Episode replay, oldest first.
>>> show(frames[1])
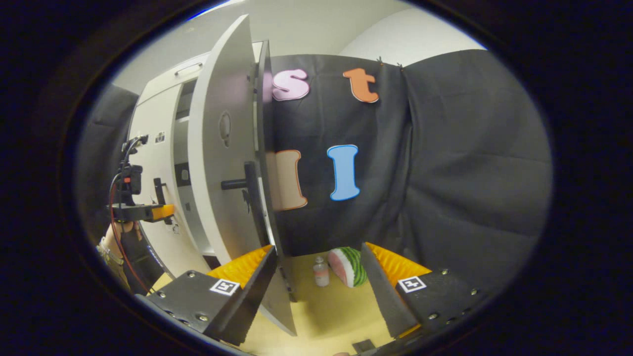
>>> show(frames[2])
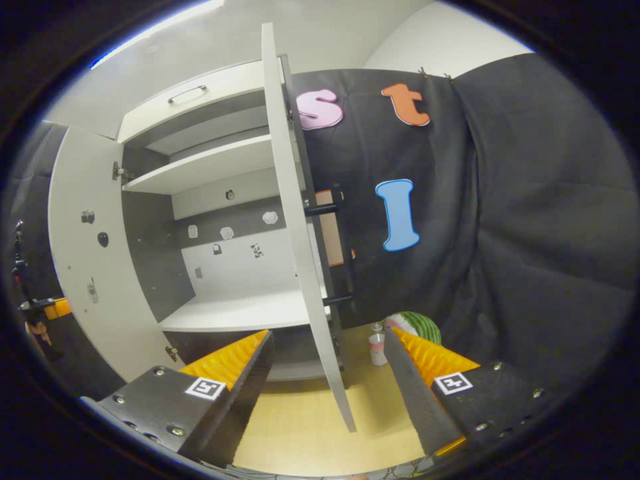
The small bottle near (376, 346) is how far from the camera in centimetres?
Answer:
50.8
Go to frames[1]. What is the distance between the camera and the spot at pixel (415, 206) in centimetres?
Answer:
64.1
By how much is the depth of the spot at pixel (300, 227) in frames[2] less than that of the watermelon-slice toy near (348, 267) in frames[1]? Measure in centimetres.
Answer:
30.2
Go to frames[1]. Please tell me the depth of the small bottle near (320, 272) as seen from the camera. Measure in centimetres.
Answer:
48.0
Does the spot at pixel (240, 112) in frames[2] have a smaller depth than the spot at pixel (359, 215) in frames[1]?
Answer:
Yes
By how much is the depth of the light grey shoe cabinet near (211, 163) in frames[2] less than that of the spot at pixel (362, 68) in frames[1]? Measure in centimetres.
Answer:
17.4
